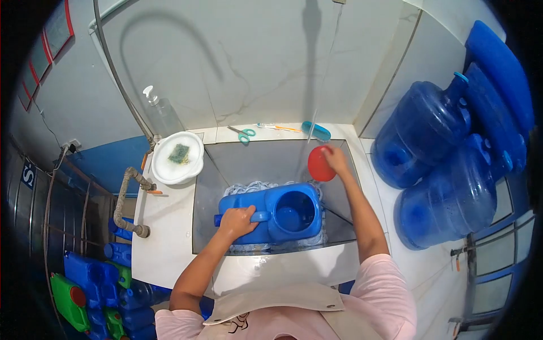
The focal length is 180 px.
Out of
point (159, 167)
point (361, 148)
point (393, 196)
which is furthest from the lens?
point (361, 148)

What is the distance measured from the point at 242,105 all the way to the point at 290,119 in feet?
0.658

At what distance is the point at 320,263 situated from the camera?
0.455m

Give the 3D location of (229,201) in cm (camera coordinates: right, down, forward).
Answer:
(-14.1, 9.9, 52.7)

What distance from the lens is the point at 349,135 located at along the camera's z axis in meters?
0.686

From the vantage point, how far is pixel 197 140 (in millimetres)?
556

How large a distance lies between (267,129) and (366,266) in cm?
57.7

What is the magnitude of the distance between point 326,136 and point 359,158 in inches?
6.39

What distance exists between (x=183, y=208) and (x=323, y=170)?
488mm

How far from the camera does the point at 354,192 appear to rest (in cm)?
42.1

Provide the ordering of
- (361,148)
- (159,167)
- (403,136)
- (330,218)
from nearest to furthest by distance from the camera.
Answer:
(403,136) < (159,167) < (361,148) < (330,218)

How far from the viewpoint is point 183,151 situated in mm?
551

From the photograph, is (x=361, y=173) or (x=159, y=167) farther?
(x=361, y=173)

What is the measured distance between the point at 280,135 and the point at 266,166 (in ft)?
1.005

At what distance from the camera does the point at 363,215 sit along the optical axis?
0.368 m

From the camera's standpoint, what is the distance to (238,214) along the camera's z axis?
43.2cm

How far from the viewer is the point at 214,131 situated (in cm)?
67.1

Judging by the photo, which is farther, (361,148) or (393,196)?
(361,148)

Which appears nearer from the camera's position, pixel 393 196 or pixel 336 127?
pixel 393 196

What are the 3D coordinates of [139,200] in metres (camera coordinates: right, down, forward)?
(-0.512, 0.115, 0.504)

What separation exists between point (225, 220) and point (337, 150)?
1.253ft

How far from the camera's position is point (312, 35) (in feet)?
1.236

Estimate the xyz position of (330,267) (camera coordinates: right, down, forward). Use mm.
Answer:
(170, 294, 449)
